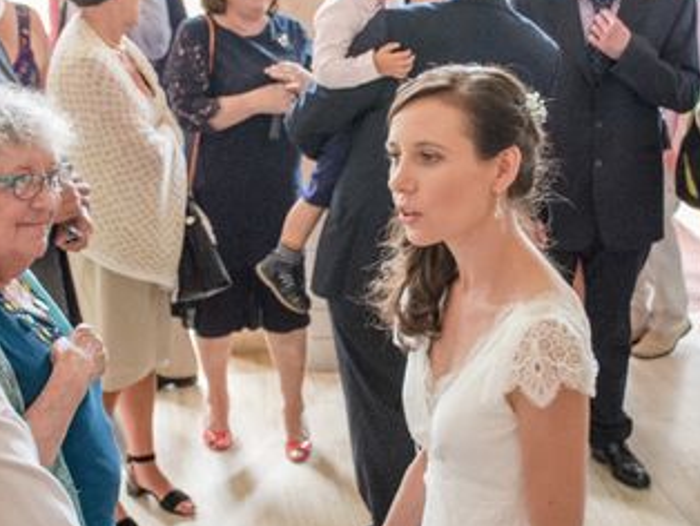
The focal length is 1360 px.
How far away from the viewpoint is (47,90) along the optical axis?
11.3 ft

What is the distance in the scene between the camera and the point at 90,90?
3432 mm

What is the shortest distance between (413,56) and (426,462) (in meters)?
1.19

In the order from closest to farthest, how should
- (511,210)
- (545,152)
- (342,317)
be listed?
(511,210), (342,317), (545,152)

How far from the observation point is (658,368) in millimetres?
4893

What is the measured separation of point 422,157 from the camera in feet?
6.87

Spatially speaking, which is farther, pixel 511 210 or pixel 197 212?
pixel 197 212

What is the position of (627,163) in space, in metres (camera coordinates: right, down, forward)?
(0.78, -0.28, 3.82)

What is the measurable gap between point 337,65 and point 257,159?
88 cm

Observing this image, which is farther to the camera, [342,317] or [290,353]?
[290,353]

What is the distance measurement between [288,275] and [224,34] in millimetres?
743

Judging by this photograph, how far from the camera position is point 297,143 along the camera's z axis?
3.38 metres

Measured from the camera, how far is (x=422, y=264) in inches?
87.5

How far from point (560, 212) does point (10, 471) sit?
275 cm

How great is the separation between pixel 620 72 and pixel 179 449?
183 cm

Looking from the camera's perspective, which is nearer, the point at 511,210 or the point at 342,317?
the point at 511,210

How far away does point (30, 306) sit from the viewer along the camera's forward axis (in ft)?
6.83

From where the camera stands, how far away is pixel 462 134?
2.09 metres

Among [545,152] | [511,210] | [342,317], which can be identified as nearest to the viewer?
[511,210]

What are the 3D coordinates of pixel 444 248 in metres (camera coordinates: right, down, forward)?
(0.15, -0.02, 2.21)

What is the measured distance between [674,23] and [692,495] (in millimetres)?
1389

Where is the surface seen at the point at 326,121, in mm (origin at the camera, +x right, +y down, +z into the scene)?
(-55, -337, 3229)

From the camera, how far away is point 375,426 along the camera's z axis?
3.31 metres
